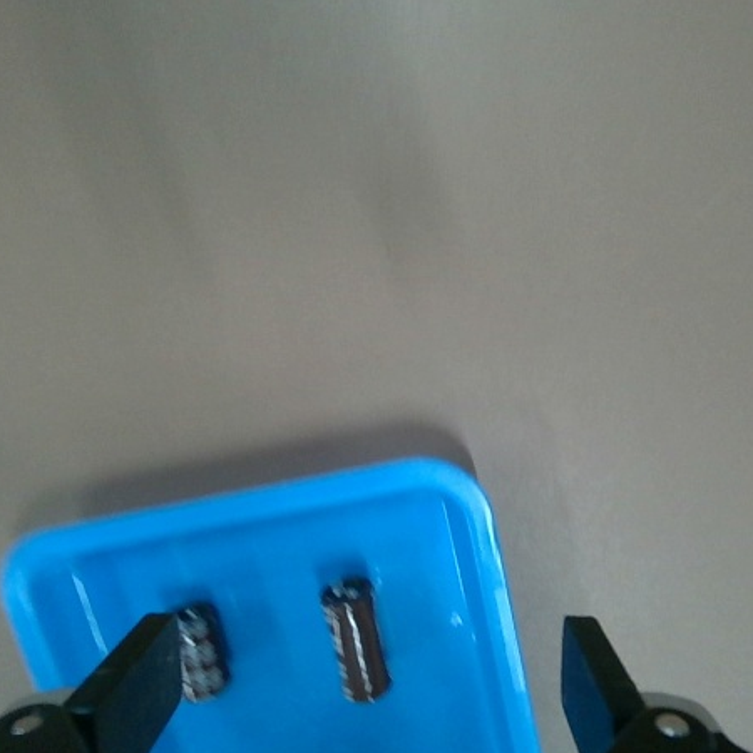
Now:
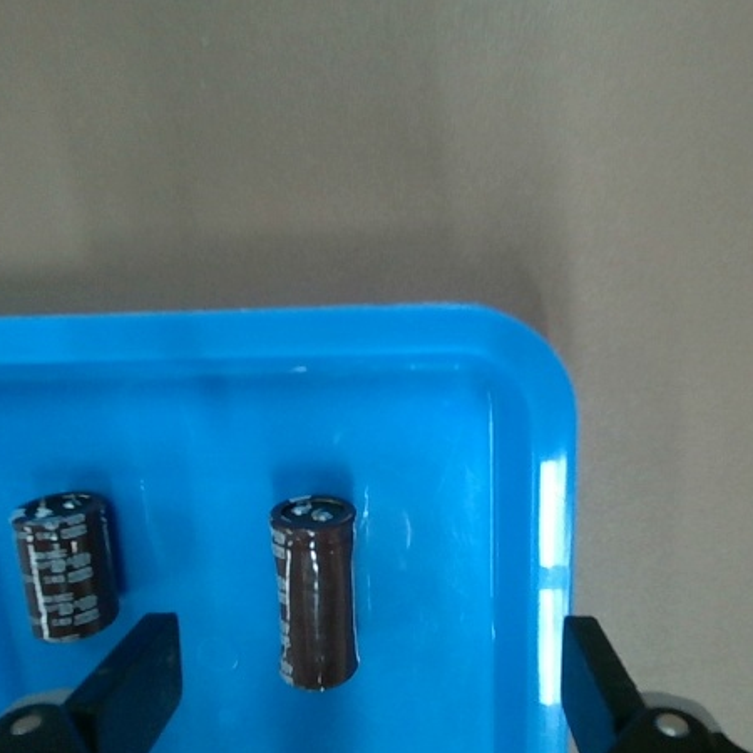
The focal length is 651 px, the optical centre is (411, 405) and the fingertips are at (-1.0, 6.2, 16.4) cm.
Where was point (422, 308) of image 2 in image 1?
[386, 465]
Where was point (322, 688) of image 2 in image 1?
[372, 701]
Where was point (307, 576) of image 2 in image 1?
[349, 632]
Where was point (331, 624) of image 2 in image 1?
[368, 658]
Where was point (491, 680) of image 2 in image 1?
[480, 674]
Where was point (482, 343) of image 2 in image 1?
[428, 478]
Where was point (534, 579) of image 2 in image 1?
[487, 589]
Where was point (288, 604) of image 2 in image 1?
[342, 652]
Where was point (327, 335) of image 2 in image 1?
[334, 491]
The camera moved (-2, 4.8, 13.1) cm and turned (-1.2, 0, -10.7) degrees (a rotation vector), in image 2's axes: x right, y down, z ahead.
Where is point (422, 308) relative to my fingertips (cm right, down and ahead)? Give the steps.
In image 1: (386, 465)
Lens distortion: small
Corrected for the turn = (386, 465) rotated by (1.2, 0, 10.7) degrees = (377, 446)
Disparity in y = 446 - 308 = 138 px
Pixels from centre = 446 - 405 = 41 px
Depth = (focal length · move down - pixels from centre · move ahead) / disparity = (651 · 4.8 - 41 · 13.1) / 138 = (3124.8 - 537.1) / 138 = 2587.7 / 138 = 18.8 cm
Right of the camera = (x - centre x) · depth / focal length = (422 - 411) · 18.8 / 651 = 0.3 cm
Down from the camera = (y - centre y) · depth / focal length = (308 - 405) · 18.8 / 651 = -2.8 cm
From the fingertips = (right, down, depth) - fingertips = (0.3, -2.8, 18.8) - (-1.0, 6.2, 16.4) = (1.3, -9.0, 2.4) cm
Would closing now pinch that exact spot? no
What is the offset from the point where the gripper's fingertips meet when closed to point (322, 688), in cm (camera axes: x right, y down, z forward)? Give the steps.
In image 1: (372, 701)
Lens distortion: small, but there's too little parallax to triangulate reliably
Depth by eye ≈ 21.8 cm
Right of the camera = (x - centre x) · depth / focal length = (322 - 411) · 21.8 / 651 = -3.0 cm
Down from the camera = (y - centre y) · depth / focal length = (688 - 405) · 21.8 / 651 = 9.5 cm
From the fingertips = (right, down, depth) - fingertips = (-3.0, 9.5, 21.8) - (-1.0, 6.2, 16.4) = (-2.0, 3.3, 5.4) cm
Would closing now pinch that exact spot? no
